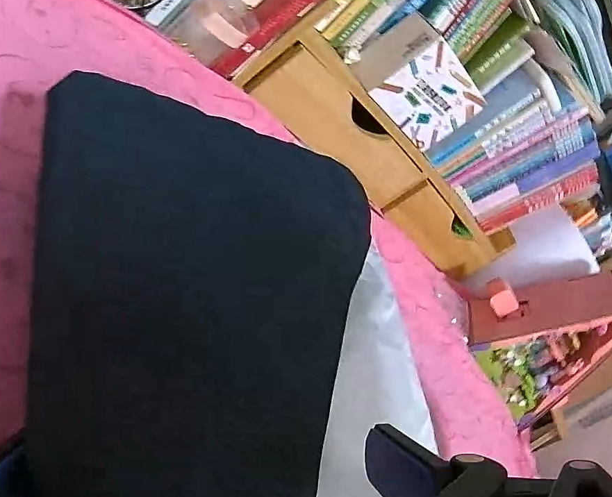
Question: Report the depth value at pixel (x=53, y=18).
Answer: 10.7 inches

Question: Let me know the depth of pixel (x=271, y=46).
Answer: 16.5 inches

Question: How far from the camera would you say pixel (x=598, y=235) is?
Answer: 28.3 inches

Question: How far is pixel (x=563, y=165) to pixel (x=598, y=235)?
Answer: 5.1 inches

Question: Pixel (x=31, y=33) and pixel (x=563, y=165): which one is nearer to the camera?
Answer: pixel (x=31, y=33)

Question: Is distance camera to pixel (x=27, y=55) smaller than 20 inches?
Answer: yes

